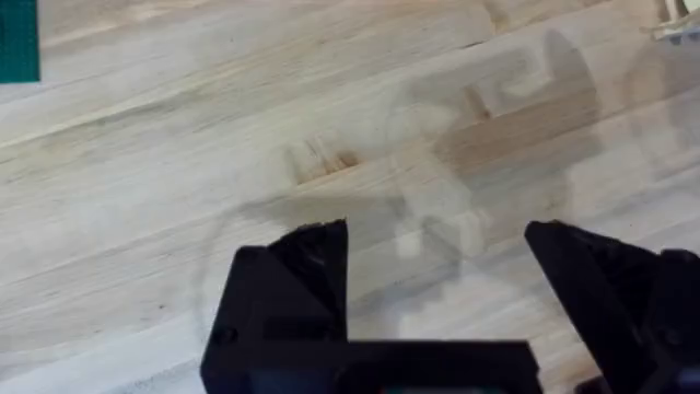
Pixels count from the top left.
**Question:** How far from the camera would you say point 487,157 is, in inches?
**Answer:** 18.2 inches

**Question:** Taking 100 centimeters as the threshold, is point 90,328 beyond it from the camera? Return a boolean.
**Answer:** false

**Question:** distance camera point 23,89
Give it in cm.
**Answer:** 42.5 centimeters

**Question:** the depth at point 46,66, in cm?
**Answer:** 42.9 centimeters

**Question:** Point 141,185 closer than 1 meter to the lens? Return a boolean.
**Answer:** true

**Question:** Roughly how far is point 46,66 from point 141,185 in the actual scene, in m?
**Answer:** 0.165 meters

